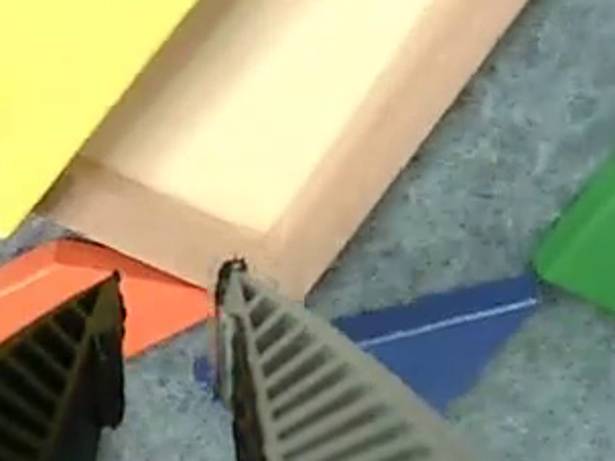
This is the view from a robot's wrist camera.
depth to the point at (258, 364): 10.8 centimetres
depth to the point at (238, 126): 15.4 centimetres
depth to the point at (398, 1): 14.7 centimetres
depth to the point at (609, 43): 16.0 centimetres
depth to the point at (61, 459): 10.2 centimetres
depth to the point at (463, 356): 18.1 centimetres
